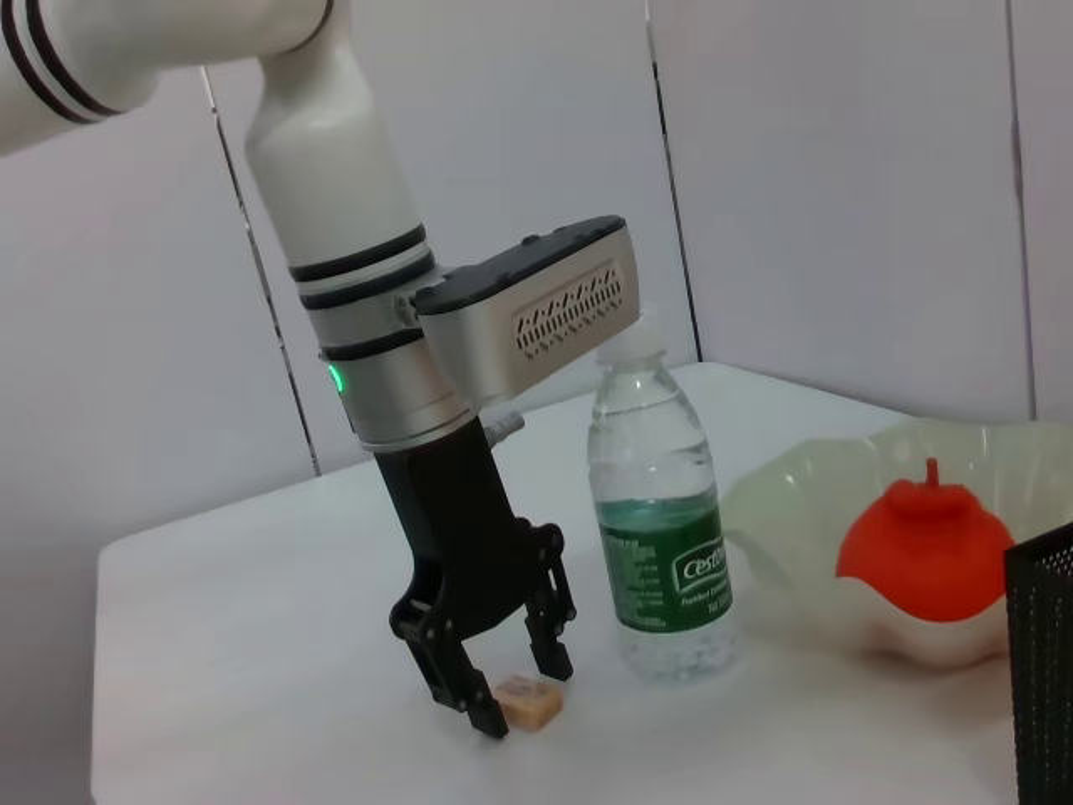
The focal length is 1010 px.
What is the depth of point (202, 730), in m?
0.538
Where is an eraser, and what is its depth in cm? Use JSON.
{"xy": [530, 705], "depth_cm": 47.7}
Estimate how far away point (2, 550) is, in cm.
85.1
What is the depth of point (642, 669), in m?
0.502
